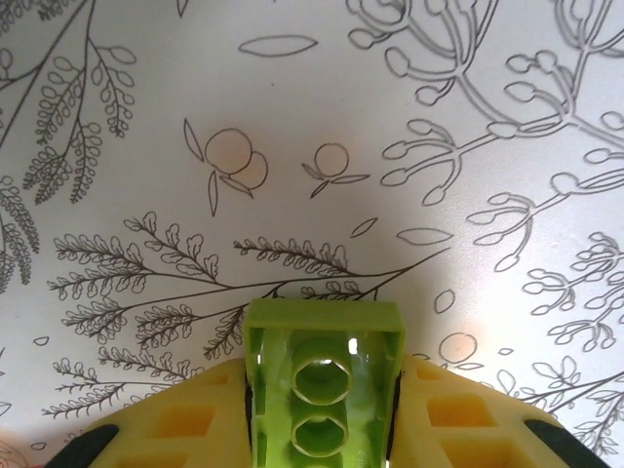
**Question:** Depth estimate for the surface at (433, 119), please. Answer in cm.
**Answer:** 7.3 cm.

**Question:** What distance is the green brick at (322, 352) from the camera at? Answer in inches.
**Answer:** 3.1 in.

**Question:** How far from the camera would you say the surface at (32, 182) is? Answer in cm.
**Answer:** 7.9 cm.

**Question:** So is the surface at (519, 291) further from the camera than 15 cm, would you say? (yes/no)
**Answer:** No.

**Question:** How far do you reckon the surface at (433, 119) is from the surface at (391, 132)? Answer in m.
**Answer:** 0.008 m.

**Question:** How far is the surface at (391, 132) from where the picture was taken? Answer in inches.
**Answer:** 2.9 in.

